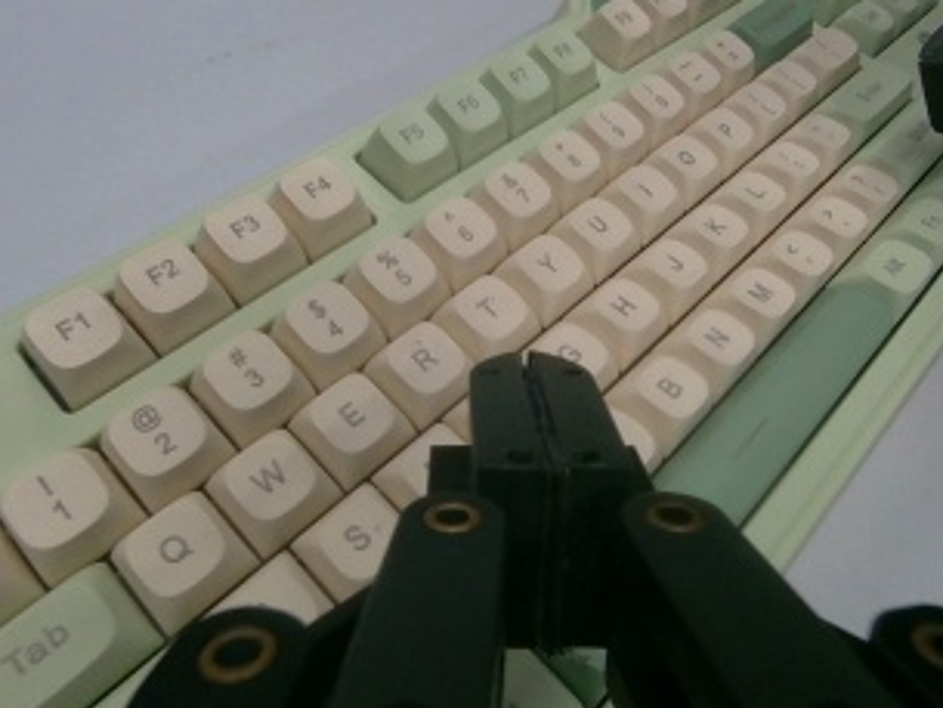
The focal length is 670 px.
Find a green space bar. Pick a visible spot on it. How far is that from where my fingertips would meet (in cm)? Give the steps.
Where the fingertips would meet: pixel (512, 416), depth: about 11.4 cm
Green space bar: pixel (725, 468), depth: about 13.1 cm
Ahead = object depth - fingertip depth = 13.1 - 11.4 = 1.7 cm
Right of the fingertips: about 4.3 cm
Down from the fingertips: about 1.1 cm
Straight-line distance = sqrt(ahead^2 + right^2 + down^2) = sqrt(1.7^2 + 4.3^2 + 1.1^2) = 4.8 cm
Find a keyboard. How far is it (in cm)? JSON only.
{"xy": [675, 205], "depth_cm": 16.9}
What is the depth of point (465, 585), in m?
0.062
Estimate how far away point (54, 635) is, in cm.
10.2
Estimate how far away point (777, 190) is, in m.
0.173
